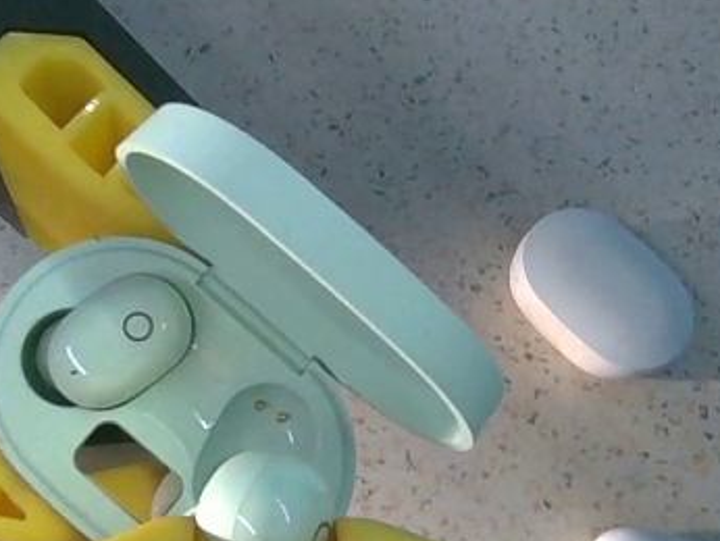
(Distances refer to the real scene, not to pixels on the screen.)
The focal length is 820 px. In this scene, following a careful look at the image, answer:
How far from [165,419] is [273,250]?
2.9 cm

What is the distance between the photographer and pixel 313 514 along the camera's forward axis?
85 mm

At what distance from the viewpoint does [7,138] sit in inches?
4.84

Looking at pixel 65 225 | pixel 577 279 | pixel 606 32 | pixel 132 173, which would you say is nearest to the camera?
pixel 132 173

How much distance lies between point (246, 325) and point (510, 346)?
0.181 metres

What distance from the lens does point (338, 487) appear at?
0.122 metres

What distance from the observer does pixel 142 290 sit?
0.377 ft

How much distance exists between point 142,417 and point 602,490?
0.653 feet

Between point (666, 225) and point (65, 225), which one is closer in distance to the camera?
point (65, 225)

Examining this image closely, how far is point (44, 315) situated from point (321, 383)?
42 mm

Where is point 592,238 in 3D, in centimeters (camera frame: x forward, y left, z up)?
(27.5, -7.4, 1.1)

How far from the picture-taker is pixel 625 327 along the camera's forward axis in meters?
0.265

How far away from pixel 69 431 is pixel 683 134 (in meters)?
0.275

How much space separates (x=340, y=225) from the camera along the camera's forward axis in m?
0.090

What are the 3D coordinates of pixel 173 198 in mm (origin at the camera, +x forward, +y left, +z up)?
(110, 26, 10)

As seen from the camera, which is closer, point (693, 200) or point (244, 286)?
point (244, 286)

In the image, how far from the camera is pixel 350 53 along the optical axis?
0.322m

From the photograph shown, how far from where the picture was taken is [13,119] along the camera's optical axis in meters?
0.118

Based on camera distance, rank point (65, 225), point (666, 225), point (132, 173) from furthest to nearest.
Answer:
point (666, 225)
point (65, 225)
point (132, 173)

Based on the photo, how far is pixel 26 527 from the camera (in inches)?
4.31

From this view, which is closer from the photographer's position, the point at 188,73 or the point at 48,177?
the point at 48,177

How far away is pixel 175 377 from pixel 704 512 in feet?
0.709

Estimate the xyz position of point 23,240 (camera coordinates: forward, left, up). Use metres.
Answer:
(0.284, 0.122, 0.011)
